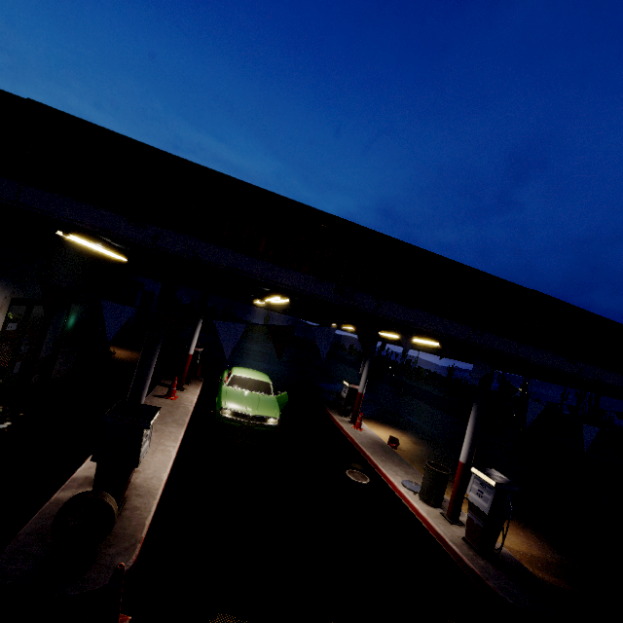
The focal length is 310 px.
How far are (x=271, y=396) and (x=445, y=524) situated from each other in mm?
6225

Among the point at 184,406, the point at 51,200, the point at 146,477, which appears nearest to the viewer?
the point at 51,200

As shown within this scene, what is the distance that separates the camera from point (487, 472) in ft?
21.9

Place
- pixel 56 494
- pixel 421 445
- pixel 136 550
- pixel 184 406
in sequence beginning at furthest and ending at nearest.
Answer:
pixel 421 445 > pixel 184 406 > pixel 56 494 > pixel 136 550

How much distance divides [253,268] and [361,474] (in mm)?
8306

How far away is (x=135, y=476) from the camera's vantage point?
5777 millimetres

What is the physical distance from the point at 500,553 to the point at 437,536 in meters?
1.29

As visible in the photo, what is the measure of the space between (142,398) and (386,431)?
38.0 ft

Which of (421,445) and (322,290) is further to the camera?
(421,445)

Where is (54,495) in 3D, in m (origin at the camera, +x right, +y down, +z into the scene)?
(-3.93, 2.82, 4.76)

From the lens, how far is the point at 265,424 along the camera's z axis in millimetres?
9336

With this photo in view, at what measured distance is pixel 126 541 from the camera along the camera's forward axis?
4.29 metres

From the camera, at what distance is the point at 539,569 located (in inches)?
264

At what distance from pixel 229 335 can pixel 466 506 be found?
9.39 meters

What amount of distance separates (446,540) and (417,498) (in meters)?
1.49

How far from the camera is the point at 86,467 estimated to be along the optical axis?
5633mm

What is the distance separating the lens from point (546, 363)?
3730mm

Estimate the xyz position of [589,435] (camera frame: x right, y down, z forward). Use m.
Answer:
(3.82, 1.70, 4.28)

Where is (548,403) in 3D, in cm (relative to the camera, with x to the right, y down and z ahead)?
(619, 240, 814)

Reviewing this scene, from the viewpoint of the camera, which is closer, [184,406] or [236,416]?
[236,416]

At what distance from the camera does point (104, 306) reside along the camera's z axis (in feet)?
9.39

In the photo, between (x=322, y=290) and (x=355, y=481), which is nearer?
(x=322, y=290)

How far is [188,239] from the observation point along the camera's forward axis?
2719mm
